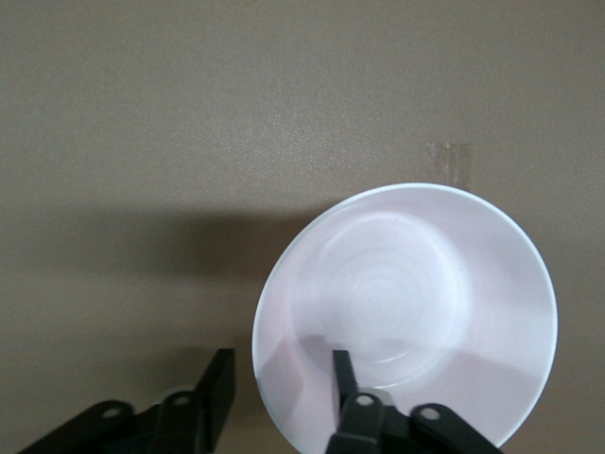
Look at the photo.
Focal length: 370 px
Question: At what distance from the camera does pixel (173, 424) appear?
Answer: 10.0 centimeters

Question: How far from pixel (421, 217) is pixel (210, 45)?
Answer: 12.1 centimeters

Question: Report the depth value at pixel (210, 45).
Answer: 15.9 centimeters

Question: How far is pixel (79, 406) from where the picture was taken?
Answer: 17.2 centimeters

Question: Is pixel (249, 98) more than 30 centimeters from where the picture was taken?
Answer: nope

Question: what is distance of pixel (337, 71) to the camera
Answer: 16.4 centimeters

